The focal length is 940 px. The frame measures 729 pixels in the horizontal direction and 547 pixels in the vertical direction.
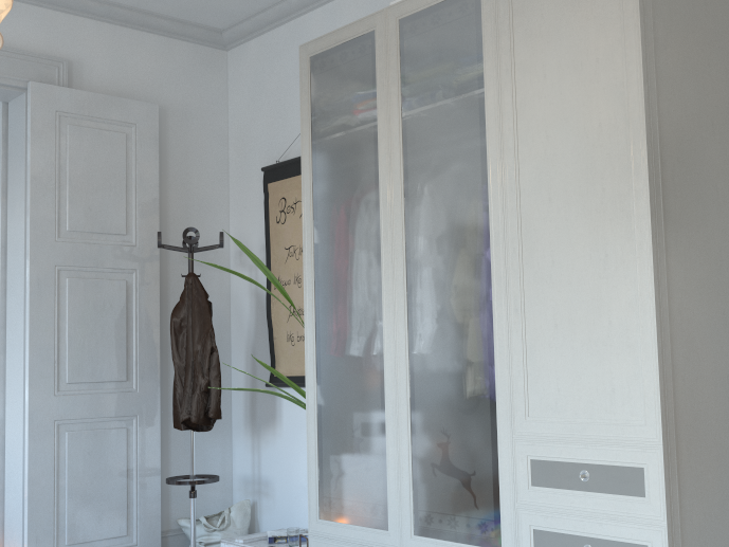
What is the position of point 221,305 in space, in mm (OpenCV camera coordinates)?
(-772, 172, 5084)

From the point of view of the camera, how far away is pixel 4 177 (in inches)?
183

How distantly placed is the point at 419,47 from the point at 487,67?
3.31m

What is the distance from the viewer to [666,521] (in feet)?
7.47

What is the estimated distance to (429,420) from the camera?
5182 millimetres

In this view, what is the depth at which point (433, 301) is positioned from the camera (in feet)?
17.2

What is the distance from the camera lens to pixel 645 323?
2.34 metres

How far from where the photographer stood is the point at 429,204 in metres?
5.44

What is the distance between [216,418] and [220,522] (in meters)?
0.64

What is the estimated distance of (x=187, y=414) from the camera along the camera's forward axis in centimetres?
439

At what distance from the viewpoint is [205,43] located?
5.15 m

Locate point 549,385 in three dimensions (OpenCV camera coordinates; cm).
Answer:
(51, 31, 257)

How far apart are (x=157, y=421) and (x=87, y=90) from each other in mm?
1680

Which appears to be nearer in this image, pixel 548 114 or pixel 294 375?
pixel 548 114

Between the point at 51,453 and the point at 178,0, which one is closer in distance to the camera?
the point at 51,453

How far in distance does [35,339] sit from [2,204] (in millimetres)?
761

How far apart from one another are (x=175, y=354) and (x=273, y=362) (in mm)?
552

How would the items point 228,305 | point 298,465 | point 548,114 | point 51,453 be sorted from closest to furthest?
point 548,114
point 51,453
point 298,465
point 228,305

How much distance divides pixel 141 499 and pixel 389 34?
8.76 ft

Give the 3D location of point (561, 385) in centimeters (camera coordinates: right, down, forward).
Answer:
(53, 30, 254)

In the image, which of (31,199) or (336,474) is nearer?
(31,199)

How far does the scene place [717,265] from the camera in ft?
8.39

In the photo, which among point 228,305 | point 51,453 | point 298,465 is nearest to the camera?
point 51,453
